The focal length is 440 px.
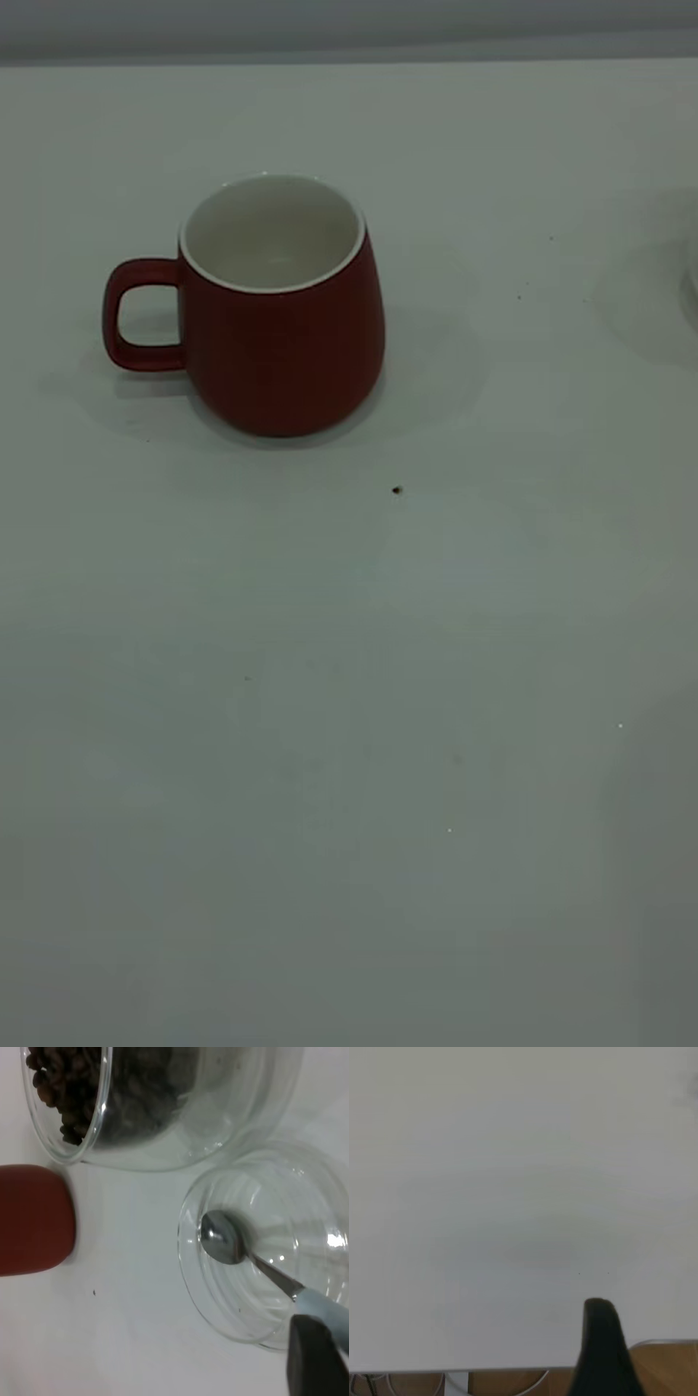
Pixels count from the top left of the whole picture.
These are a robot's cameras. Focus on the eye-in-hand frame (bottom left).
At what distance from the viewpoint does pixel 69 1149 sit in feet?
0.585

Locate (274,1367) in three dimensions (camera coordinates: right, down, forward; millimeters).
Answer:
(46, 67, 203)

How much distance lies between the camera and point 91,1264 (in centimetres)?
35.8

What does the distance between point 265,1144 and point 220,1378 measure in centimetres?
12.8

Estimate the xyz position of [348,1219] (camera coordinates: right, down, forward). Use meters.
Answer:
(0.063, -0.001, 0.161)

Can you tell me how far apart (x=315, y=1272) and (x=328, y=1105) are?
2.54 inches

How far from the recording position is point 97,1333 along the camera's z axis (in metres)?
0.365

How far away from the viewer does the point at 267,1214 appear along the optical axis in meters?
0.193

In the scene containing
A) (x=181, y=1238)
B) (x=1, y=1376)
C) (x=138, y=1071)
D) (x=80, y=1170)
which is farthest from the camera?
(x=1, y=1376)

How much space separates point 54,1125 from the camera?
0.615 ft

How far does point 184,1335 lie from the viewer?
0.260m

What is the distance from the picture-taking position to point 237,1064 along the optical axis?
17.3cm

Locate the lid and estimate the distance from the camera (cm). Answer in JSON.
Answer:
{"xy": [277, 1243], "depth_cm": 19.0}

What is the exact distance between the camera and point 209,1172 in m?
0.221

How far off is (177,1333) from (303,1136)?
146 millimetres

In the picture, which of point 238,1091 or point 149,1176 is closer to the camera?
point 238,1091

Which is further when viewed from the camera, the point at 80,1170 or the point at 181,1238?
the point at 80,1170

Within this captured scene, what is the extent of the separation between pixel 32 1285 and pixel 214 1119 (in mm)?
367
